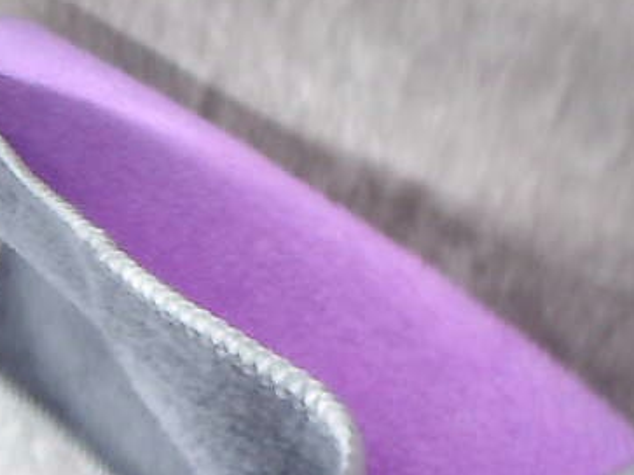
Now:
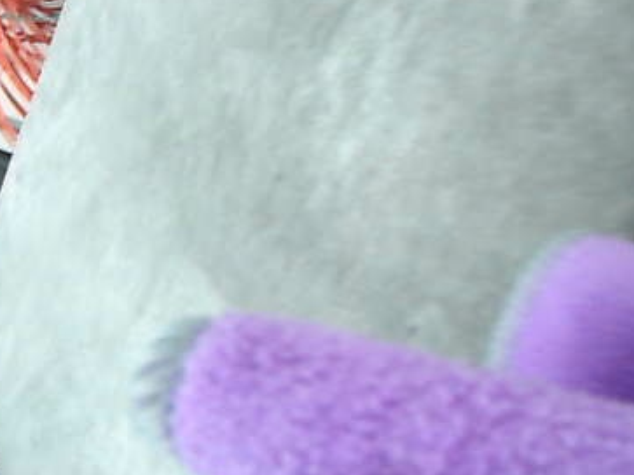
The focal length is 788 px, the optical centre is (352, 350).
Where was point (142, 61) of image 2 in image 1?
out of view
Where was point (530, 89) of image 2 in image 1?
out of view
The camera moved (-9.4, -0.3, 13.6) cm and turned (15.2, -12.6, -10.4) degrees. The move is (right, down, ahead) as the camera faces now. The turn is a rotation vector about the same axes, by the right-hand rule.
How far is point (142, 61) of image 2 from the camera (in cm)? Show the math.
In image 1: out of view, so can't triangulate
Depth ≈ 45.0 cm
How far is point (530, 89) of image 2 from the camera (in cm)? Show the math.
In image 1: out of view, so can't triangulate
Depth ≈ 20.5 cm
